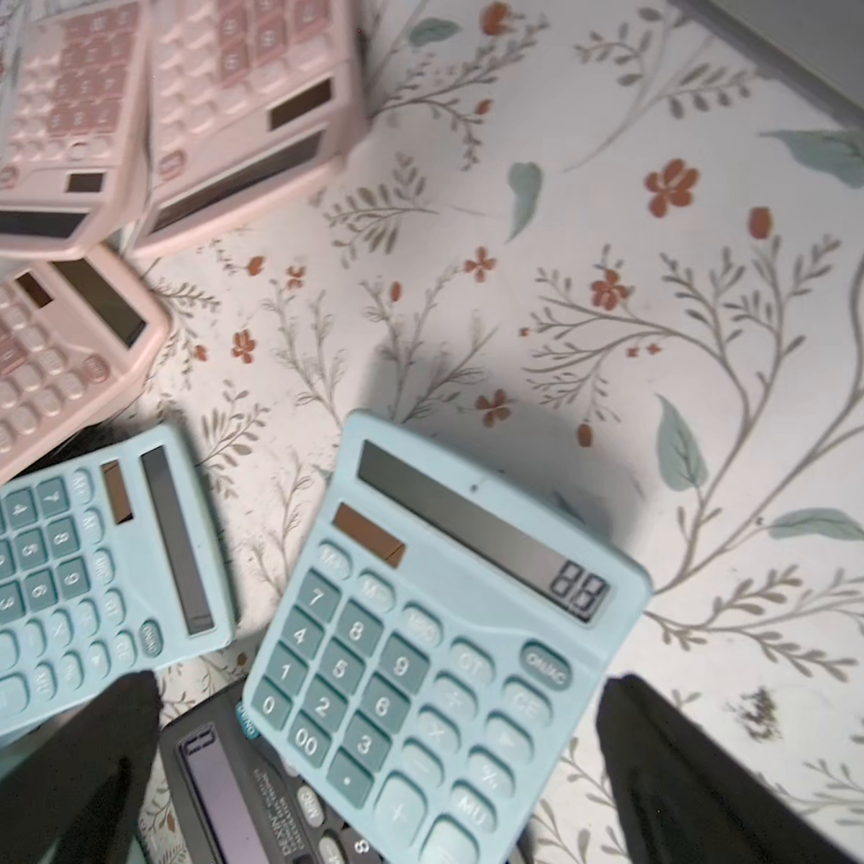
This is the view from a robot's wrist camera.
> How far forward is the pink calculator at (37, 361), measured from the fingertips along where the gripper points (cm)? Just the number.
20.3
> How far does the arm still need to advance before the fingertips are even with the teal calculator at (459, 610) (cm)? Just the number.
7.4
> how far is the teal calculator at (459, 610) off the gripper centerline, left or right (cm)? Just the number. Positive means left.
-2.8
> Left or right of the gripper: the pink calculator at (37, 361)?
left
